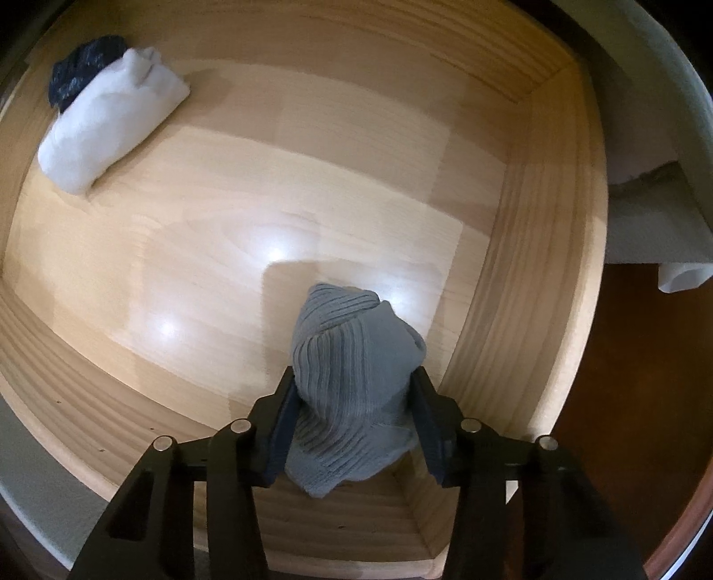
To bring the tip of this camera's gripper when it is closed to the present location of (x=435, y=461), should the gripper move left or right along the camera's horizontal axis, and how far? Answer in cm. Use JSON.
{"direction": "right", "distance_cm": 2.5}

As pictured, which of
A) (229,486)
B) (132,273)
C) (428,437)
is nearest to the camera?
(229,486)

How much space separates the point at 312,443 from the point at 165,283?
4.29 inches

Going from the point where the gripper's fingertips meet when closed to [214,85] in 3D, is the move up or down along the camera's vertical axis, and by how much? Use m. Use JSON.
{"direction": "up", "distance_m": 0.165}

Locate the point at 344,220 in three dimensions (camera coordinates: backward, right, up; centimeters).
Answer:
(-12.9, -0.3, 4.0)

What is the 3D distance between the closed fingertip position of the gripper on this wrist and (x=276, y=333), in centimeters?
4.3

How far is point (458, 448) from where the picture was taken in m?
0.070

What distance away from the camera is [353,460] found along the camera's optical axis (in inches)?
3.85

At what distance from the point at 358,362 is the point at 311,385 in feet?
0.063

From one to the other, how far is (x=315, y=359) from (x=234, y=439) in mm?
40

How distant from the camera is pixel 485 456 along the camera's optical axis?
6.0cm

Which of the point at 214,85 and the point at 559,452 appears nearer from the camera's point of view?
the point at 559,452

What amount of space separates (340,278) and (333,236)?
0.068 ft

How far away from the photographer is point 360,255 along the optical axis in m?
0.132

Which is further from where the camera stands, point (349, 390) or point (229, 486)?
point (349, 390)

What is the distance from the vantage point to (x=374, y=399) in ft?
0.319

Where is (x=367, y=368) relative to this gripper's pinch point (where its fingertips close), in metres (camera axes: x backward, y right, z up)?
(0.033, 0.005, 0.013)

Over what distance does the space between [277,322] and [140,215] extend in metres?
0.102

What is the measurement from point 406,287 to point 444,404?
0.218ft

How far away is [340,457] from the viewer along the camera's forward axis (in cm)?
9.8

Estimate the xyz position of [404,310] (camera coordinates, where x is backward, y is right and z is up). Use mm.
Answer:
(-138, 28, -4)

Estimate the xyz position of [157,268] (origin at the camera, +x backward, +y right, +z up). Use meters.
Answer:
(-0.119, -0.104, 0.018)

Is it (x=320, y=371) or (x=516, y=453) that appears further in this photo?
(x=320, y=371)

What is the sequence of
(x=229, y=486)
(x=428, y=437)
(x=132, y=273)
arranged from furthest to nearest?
(x=132, y=273) → (x=428, y=437) → (x=229, y=486)

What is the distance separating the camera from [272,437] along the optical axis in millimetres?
71

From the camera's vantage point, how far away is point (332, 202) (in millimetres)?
127

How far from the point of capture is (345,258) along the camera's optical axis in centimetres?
13.2
